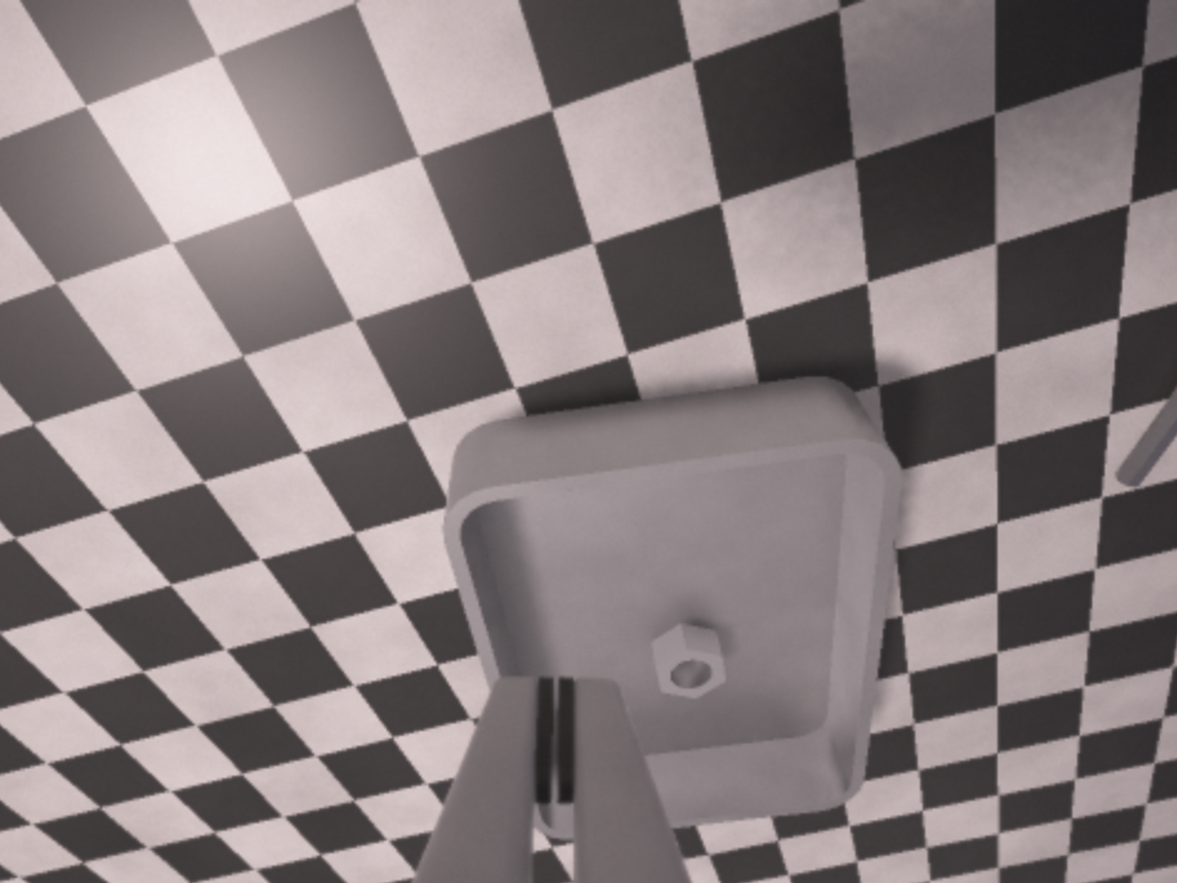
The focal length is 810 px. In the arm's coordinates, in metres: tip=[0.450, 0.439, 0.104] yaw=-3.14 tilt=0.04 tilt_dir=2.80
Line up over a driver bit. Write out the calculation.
Driver bit: pixel (1170, 420)
Where the gripper would land: (544, 308)
Error right in the picture ≈ 0.205 m
Error up in the picture ≈ -0.035 m
Picture right, in the arm's axes = (cos(yaw), sin(yaw)) = (cos(-3.14), sin(-3.14)) = (-1.000, -0.002)
Picture up, in the arm's axes = (-sin(yaw), cos(yaw)) = (0.002, -1.000)
Move = error right × picture right + error up × picture up = 0.205 × (-1.000, -0.002) + (-0.035) × (0.002, -1.000) = (-0.205, 0.035) m
New position = tip + move = (0.450, 0.439) + (-0.205, 0.035) = (0.245, 0.474) m
Length of the move = √((-0.205)² + 0.035²) = 0.208 m
Already lined up (within 0.02 m)? 0.208 ≥ 0.02, so no
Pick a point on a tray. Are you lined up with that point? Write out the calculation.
Tray: pixel (691, 564)
Where the gripper would land: (544, 308)
Error right in the picture ≈ 0.055 m
Error up in the picture ≈ -0.100 m
Picture right, in the arm's axes = (cos(yaw), sin(yaw)) = (cos(-3.14), sin(-3.14)) = (-1.000, -0.002)
Picture up, in the arm's axes = (-sin(yaw), cos(yaw)) = (0.002, -1.000)
Move = error right × picture right + error up × picture up = 0.055 × (-1.000, -0.002) + (-0.100) × (0.002, -1.000) = (-0.055, 0.100) m
New position = tip + move = (0.450, 0.439) + (-0.055, 0.100) = (0.395, 0.539) m
Length of the move = √((-0.055)² + 0.100²) = 0.114 m
Lined up (within 0.02 m)? 0.114 ≥ 0.02, so no
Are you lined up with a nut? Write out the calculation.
Nut: pixel (689, 674)
Where the gripper would land: (544, 308)
Error right in the picture ≈ 0.058 m
Error up in the picture ≈ -0.152 m
Picture right, in the arm's axes = (cos(yaw), sin(yaw)) = (cos(-3.14), sin(-3.14)) = (-1.000, -0.002)
Picture up, in the arm's axes = (-sin(yaw), cos(yaw)) = (0.002, -1.000)
Move = error right × picture right + error up × picture up = 0.058 × (-1.000, -0.002) + (-0.152) × (0.002, -1.000) = (-0.058, 0.152) m
New position = tip + move = (0.450, 0.439) + (-0.058, 0.152) = (0.392, 0.591) m
Length of the move = √((-0.058)² + 0.152²) = 0.163 m
Lined up (within 0.02 m)? 0.163 ≥ 0.02, so no
